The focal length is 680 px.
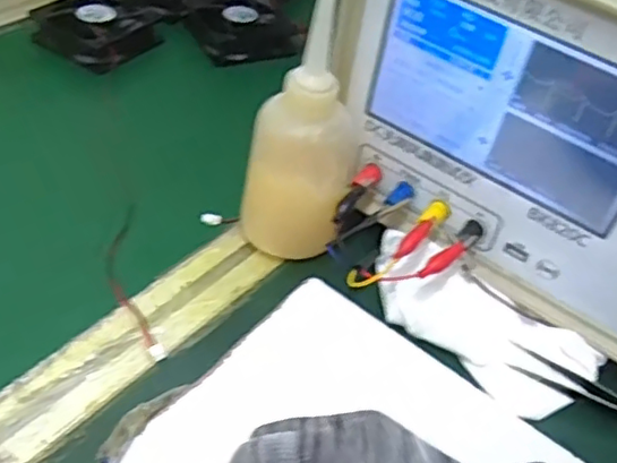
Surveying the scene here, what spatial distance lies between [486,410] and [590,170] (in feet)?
0.45

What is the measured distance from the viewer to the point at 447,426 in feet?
1.16

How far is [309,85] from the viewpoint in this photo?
0.37 m

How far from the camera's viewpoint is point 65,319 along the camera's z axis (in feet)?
1.79

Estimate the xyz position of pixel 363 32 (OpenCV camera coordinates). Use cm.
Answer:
(3.2, -11.5, 39.5)

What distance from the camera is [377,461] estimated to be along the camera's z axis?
0.797 feet

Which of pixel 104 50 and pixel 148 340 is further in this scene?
pixel 104 50

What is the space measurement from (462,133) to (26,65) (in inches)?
14.53

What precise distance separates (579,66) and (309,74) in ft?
0.45

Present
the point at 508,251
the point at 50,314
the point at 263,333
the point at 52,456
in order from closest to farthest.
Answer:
the point at 52,456 < the point at 263,333 < the point at 508,251 < the point at 50,314

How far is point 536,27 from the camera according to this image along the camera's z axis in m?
0.33

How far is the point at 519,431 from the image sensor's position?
0.35 metres

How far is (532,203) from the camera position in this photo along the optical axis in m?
0.38

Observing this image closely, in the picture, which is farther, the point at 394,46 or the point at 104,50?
the point at 104,50

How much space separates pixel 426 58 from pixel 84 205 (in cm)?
31.5

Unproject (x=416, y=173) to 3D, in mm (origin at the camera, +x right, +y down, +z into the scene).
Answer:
(66, -36, 421)

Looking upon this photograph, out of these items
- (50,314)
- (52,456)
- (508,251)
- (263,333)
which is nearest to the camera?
(52,456)

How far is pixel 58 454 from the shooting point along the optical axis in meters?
0.33

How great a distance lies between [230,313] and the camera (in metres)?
0.40

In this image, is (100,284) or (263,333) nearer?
(263,333)

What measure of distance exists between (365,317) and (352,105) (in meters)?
0.13

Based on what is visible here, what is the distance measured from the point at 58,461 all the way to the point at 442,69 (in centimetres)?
28.3

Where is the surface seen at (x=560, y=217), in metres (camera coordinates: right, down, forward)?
(0.140, -0.008, 0.377)
